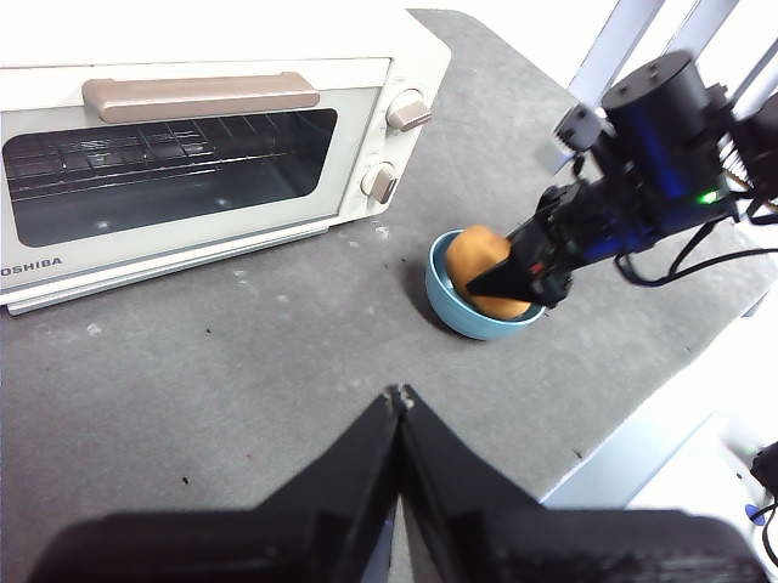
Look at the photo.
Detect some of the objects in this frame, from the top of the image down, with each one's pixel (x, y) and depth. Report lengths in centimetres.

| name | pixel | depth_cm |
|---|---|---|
| white toaster oven | [349, 71] | 40.4 |
| blue bowl | [443, 296] | 49.5 |

